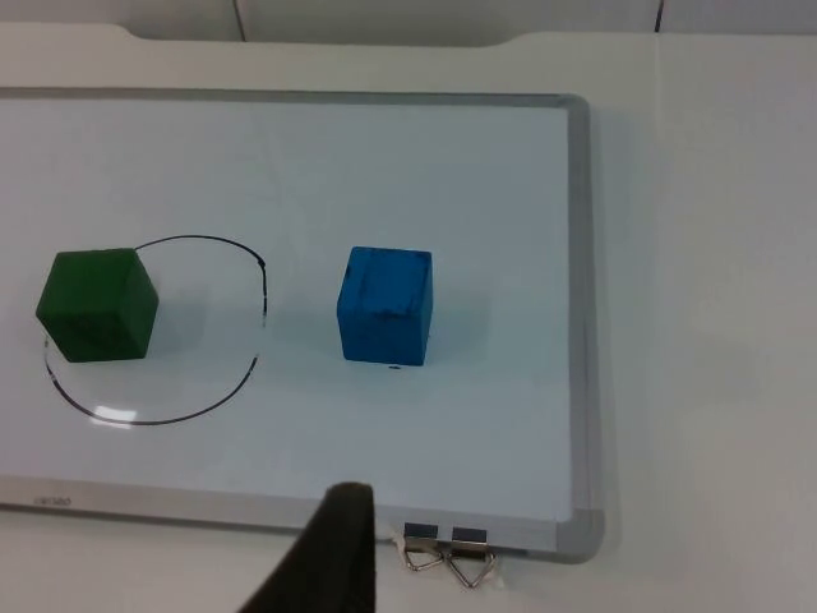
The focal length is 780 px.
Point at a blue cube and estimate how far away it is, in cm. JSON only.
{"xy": [384, 307], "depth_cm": 42.8}
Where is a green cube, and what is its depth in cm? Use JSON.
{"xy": [97, 303], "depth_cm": 44.5}
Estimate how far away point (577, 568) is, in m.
0.384
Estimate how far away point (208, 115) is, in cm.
64.4
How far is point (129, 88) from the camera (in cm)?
67.6
